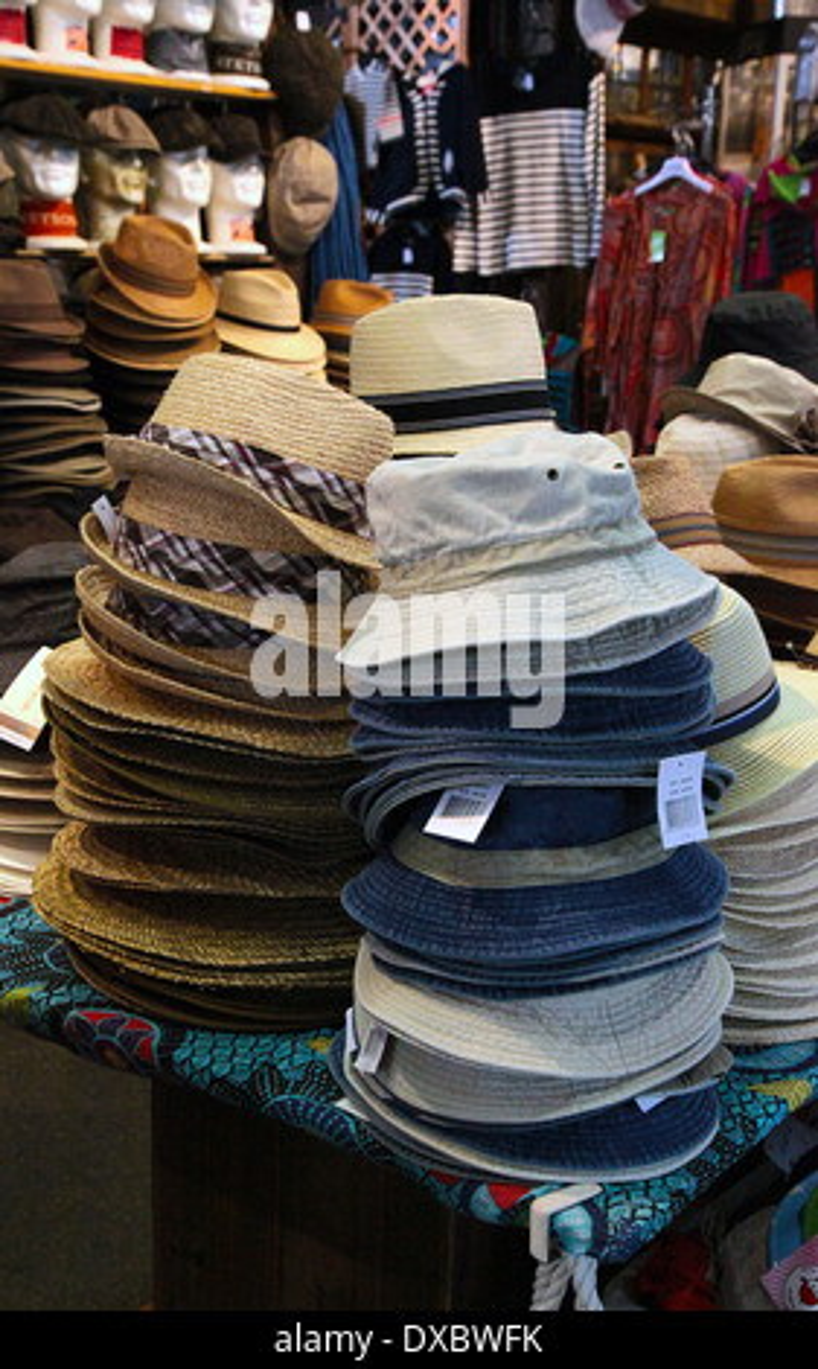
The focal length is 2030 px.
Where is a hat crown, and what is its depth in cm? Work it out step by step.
Location: (502, 496)
Endpoints: (371, 517), (633, 476)
Apparent size = √((633 - 371)² + (517 - 476)²) = 265 px
Physical size ≈ 20.0 cm
Depth = focal length · physical size / apparent size = 2030 · 20.0 / 265 = 153.2 cm
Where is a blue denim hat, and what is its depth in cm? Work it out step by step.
Location: (548, 1146)
Endpoints: (368, 1122), (705, 1146)
Apparent size = √((705 - 368)² + (1146 - 1122)²) = 338 px
Physical size ≈ 26.0 cm
Depth = focal length · physical size / apparent size = 2030 · 26.0 / 338 = 156.2 cm
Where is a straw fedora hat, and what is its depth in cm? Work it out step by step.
Location: (280, 450)
Endpoints: (109, 438), (368, 476)
Apparent size = √((368 - 109)² + (476 - 438)²) = 262 px
Physical size ≈ 22.2 cm
Depth = focal length · physical size / apparent size = 2030 · 22.2 / 262 = 172.0 cm
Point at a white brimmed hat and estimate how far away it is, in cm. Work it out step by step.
Location: (522, 557)
Endpoints: (379, 551), (717, 581)
Apparent size = √((717 - 379)² + (581 - 551)²) = 339 px
Physical size ≈ 25.6 cm
Depth = focal length · physical size / apparent size = 2030 · 25.6 / 339 = 153.3 cm
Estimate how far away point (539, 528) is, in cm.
153.0
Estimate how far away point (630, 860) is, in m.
1.581
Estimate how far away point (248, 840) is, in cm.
174.0
